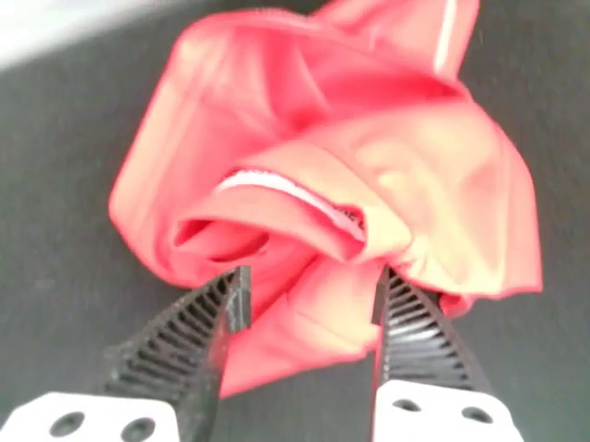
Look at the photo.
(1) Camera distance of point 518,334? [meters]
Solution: About 0.171 meters.
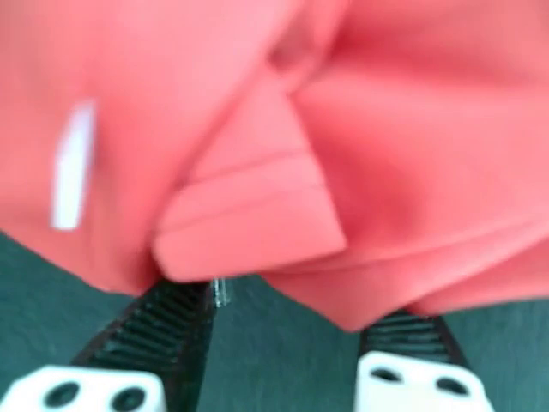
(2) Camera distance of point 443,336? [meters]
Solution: About 0.088 meters.
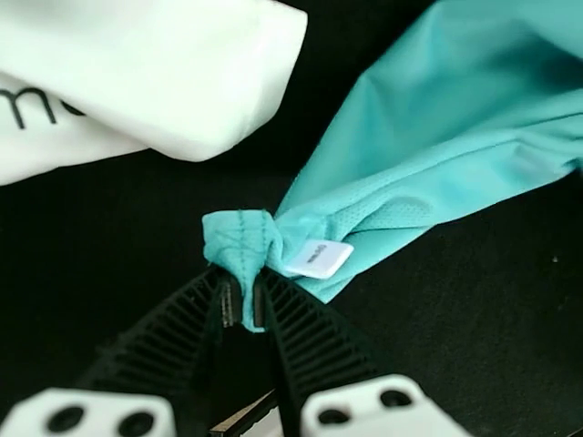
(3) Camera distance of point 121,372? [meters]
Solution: About 0.081 meters.
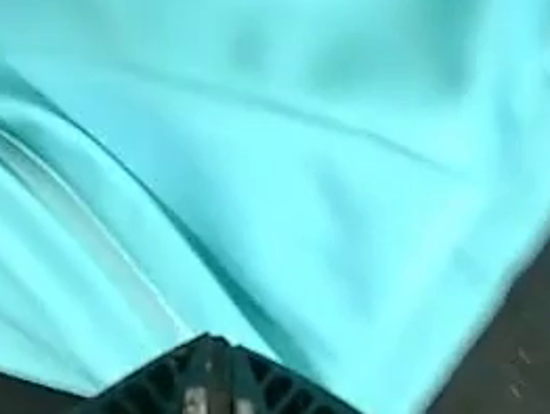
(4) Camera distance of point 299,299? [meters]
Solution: About 0.179 meters.
